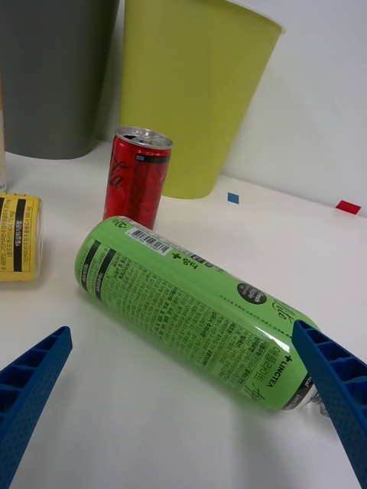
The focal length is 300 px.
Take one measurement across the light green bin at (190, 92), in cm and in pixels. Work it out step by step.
Physical size ≈ 17.0 cm
Edge pixels: (121, 95), (250, 101)
Size in pixels = √((250 − 121)² + (101 − 95)²) = 129 px
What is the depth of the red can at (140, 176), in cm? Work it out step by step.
Physical size ≈ 5.0 cm
Edge pixels: (109, 170), (163, 182)
Size in pixels = √((163 − 109)² + (182 − 170)²) = 55 px
Distance = focal length × physical size ÷ size in pixels = 300 × 5.0 ÷ 55 = 27.3 cm
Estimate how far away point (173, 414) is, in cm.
17.6
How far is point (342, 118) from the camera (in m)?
0.51
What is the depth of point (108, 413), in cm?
16.7
